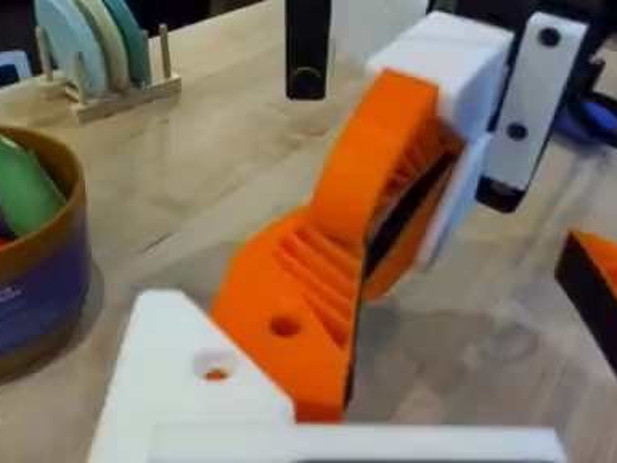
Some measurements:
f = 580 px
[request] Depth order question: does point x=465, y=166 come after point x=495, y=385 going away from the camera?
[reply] No
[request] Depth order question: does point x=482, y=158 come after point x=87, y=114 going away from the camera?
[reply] No
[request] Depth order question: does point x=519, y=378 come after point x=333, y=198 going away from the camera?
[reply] Yes
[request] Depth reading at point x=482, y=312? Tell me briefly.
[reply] Around 41.4 centimeters.
